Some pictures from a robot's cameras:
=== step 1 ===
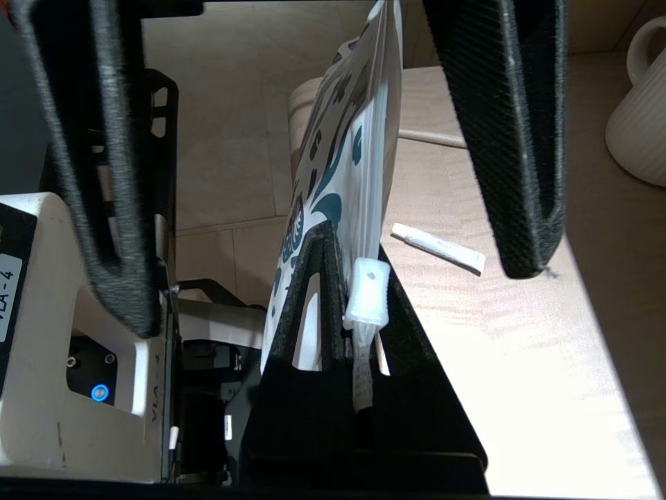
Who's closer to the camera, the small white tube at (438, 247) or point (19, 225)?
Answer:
Point (19, 225)
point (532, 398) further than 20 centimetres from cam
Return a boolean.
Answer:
True
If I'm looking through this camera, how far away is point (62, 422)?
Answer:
23.0 centimetres
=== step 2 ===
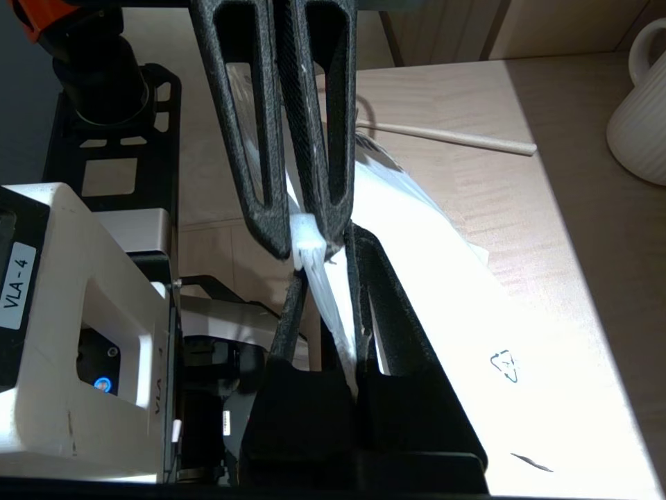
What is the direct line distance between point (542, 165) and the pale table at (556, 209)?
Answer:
4.4 centimetres
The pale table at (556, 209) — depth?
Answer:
38.8 centimetres
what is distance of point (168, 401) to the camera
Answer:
42.0 centimetres
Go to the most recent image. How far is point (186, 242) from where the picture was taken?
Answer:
120.5 centimetres
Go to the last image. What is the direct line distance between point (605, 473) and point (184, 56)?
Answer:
160.3 centimetres
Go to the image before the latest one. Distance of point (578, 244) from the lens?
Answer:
37.1 centimetres
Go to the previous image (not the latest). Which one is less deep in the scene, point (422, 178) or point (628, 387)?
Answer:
Point (628, 387)
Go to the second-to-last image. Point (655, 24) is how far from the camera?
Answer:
37.5 centimetres
